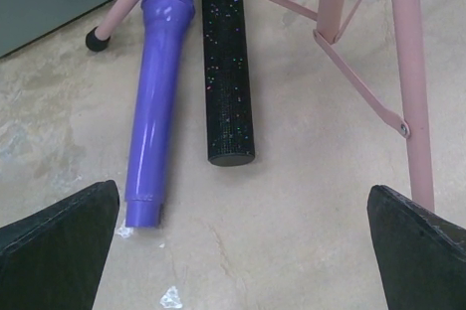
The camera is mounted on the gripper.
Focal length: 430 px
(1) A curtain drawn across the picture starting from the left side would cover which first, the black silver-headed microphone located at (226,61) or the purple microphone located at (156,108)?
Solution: the purple microphone
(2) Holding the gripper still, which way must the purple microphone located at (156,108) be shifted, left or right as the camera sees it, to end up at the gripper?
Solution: right
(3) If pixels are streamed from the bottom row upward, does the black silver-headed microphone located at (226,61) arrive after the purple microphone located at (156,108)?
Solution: yes
